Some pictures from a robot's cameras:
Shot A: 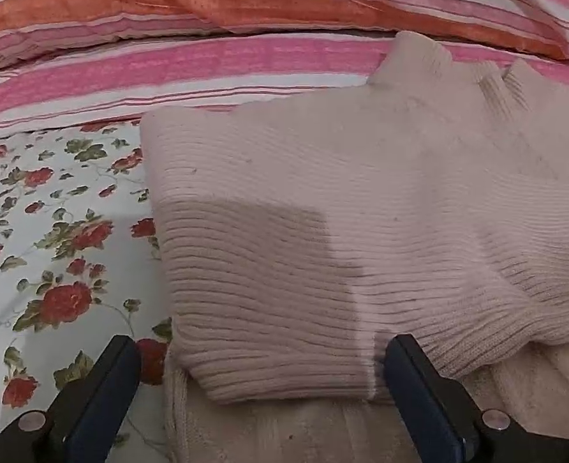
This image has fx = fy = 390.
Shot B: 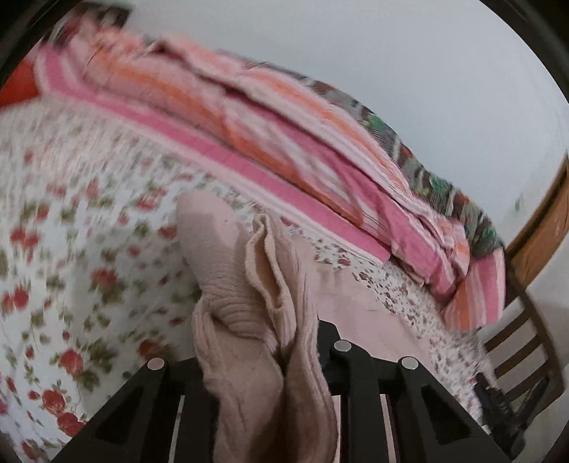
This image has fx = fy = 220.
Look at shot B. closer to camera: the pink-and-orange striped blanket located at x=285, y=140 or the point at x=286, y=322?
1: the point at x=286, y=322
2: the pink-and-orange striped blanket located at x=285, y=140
1
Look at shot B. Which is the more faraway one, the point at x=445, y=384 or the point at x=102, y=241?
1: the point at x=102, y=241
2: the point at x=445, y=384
2
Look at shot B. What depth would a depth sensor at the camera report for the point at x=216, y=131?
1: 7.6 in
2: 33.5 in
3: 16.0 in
3
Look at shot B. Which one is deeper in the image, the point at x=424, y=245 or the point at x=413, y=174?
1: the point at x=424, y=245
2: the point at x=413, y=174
2
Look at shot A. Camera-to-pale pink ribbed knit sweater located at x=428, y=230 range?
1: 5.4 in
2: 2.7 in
1
